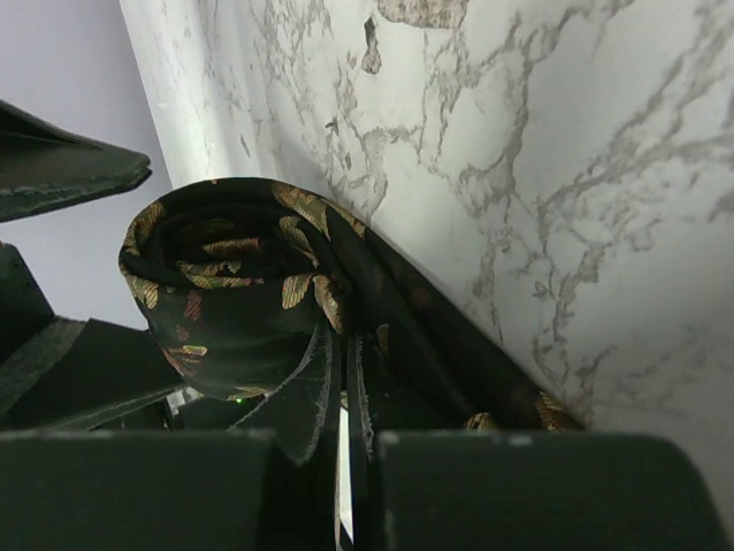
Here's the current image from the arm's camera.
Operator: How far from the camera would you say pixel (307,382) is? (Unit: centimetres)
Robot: 9.9
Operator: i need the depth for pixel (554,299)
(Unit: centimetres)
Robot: 7.9
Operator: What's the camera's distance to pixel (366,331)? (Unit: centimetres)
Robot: 13.2
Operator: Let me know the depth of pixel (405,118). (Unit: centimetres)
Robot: 9.9
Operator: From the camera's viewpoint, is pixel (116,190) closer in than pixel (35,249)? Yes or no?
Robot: yes
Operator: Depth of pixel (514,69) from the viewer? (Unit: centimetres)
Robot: 7.0
